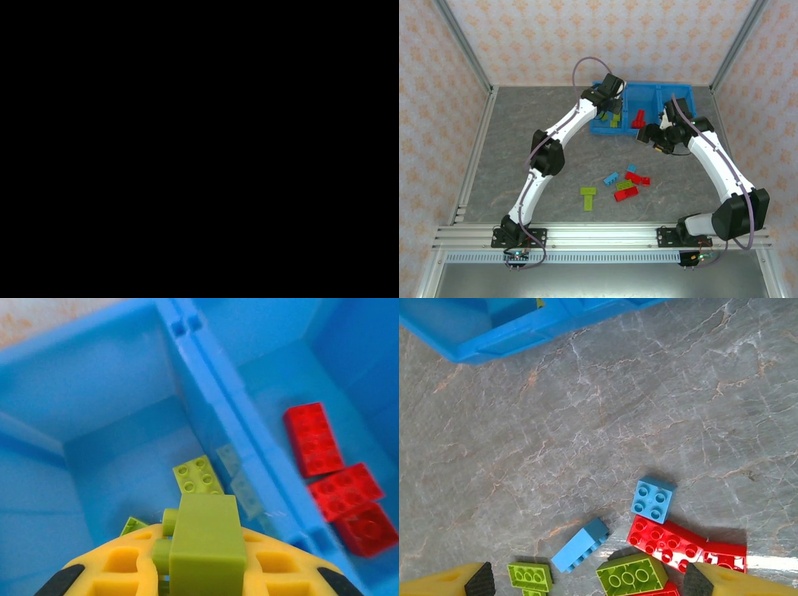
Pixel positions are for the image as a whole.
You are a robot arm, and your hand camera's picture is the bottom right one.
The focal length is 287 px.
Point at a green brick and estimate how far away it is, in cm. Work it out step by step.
Location: (631, 575)
Opposite edges: (627, 556), (636, 593)
Size in the image = sqrt((636 - 627)^2 + (593 - 556)^2) = 38 px
True size ≈ 3.6 cm
Distance from the camera = focal length * true size / size in the image = 287 * 3.6 / 38 = 27.2 cm
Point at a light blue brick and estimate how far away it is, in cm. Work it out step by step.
Location: (581, 545)
Opposite edges: (556, 567), (605, 524)
Size in the image = sqrt((605 - 556)^2 + (567 - 524)^2) = 65 px
True size ≈ 7.1 cm
Distance from the camera = focal length * true size / size in the image = 287 * 7.1 / 65 = 31.3 cm
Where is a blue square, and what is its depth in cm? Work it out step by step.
Location: (652, 497)
Opposite edges: (646, 517), (658, 478)
Size in the image = sqrt((658 - 646)^2 + (517 - 478)^2) = 41 px
True size ≈ 3.7 cm
Distance from the camera = focal length * true size / size in the image = 287 * 3.7 / 41 = 25.9 cm
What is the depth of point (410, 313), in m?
0.25
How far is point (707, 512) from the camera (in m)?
0.25
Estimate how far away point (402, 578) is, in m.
0.58
